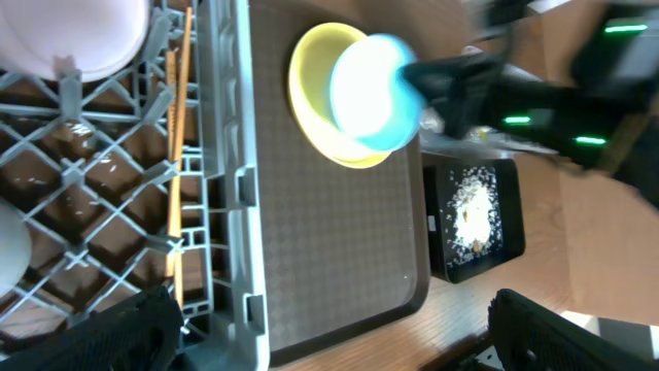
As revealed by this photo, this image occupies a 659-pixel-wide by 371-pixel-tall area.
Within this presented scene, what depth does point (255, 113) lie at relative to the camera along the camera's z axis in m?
0.363

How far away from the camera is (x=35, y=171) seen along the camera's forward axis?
247 mm

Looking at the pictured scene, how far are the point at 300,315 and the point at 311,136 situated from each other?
206 mm

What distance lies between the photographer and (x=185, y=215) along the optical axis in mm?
305

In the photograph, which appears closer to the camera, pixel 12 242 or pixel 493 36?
pixel 12 242

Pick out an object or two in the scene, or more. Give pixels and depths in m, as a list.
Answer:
- rack wall (229, 155): 0.274 m
- black tray (510, 221): 0.662 m
- blue bowl (373, 94): 0.391 m
- serving tray (330, 227): 0.409 m

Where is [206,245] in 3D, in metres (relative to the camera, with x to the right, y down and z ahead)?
(-0.115, 0.055, 0.306)

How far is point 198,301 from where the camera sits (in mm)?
299

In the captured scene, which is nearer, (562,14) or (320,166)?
(320,166)

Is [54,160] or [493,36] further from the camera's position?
[493,36]

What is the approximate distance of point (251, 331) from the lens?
0.251 meters

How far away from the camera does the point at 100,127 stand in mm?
270

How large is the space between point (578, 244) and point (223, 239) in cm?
94.2

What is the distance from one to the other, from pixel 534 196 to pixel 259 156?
2.301ft

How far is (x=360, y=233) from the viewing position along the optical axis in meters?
0.439

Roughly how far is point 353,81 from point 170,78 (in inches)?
7.52

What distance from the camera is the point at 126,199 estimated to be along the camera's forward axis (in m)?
0.267

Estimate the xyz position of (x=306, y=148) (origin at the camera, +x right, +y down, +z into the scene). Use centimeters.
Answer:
(-3.1, -4.4, 39.8)
